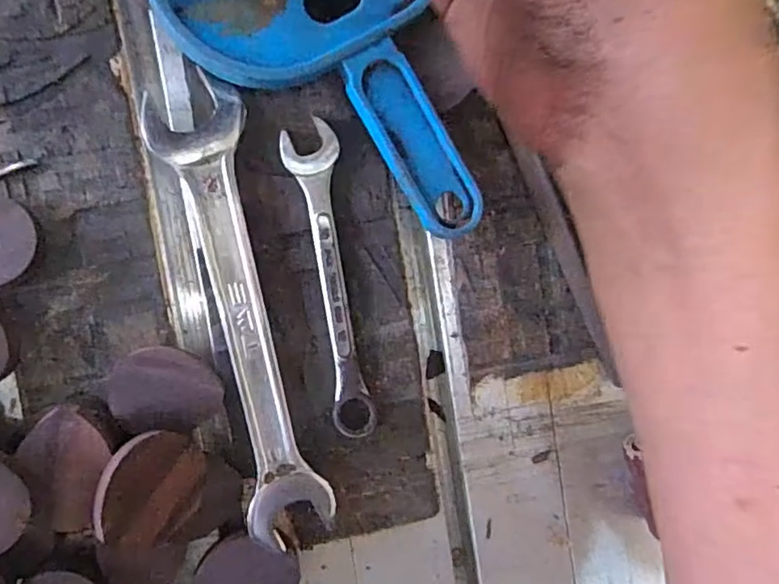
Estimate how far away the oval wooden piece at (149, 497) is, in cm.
21.6
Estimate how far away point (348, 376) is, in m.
0.238
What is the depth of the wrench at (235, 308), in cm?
23.8
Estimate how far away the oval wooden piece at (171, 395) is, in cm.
23.7
